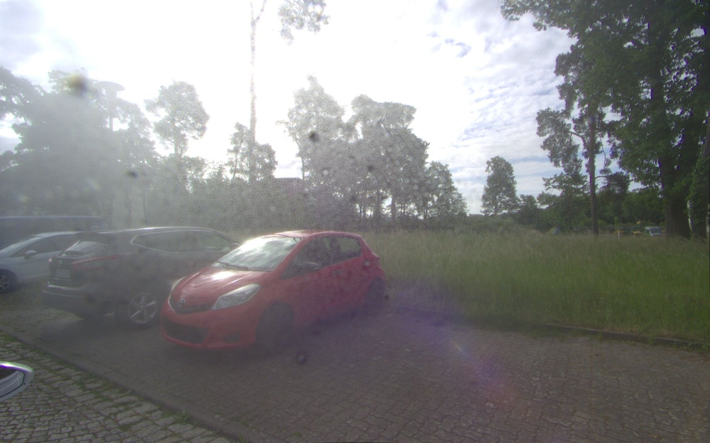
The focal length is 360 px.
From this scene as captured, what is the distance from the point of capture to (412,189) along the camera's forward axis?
49.4 m

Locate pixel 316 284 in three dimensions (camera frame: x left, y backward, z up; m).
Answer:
(0.55, -5.15, -0.77)

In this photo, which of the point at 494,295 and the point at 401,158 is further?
the point at 401,158

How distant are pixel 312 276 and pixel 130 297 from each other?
9.38 feet

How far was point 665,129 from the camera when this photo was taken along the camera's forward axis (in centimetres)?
2073

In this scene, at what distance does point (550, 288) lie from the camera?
6318 millimetres

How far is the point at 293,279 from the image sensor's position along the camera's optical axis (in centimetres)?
487

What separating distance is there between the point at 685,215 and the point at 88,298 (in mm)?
29416

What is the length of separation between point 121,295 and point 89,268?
58 cm

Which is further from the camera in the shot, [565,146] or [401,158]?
[401,158]

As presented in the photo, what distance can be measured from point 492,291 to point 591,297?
153 cm

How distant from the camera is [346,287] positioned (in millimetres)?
5759

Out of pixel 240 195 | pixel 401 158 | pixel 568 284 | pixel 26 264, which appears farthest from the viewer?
pixel 240 195

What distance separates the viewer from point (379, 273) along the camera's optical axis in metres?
6.73

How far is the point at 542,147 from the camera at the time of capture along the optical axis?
41.7m

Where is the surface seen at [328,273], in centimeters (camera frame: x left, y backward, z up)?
(40, -543, -65)

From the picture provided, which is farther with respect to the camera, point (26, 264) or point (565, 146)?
point (565, 146)

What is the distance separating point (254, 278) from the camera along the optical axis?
4.54 metres

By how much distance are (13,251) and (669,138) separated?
29398 mm

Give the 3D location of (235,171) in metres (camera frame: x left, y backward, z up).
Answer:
(23.51, -70.89, 10.73)

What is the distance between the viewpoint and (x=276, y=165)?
221 ft

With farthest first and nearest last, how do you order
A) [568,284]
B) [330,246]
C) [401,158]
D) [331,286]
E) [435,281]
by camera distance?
1. [401,158]
2. [435,281]
3. [568,284]
4. [330,246]
5. [331,286]

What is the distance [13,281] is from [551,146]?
152 ft
